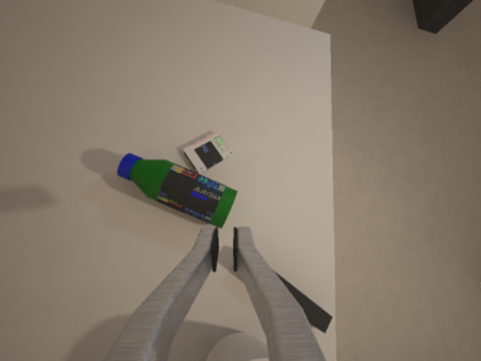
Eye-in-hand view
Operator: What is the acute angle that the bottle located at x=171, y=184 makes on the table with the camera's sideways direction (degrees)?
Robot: 21 deg.
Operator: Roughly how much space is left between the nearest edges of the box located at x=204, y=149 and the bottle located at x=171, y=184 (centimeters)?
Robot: 1.2 centimeters.
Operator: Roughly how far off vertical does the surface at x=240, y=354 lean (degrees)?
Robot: 1 deg.
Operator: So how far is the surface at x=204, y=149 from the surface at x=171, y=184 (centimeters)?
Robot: 8.1 centimeters.
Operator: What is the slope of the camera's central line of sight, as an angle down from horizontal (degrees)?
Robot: 69 deg.
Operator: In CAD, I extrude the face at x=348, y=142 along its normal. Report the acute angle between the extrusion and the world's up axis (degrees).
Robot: 0 deg.
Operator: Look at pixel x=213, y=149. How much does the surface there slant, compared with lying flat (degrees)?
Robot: 0 deg.
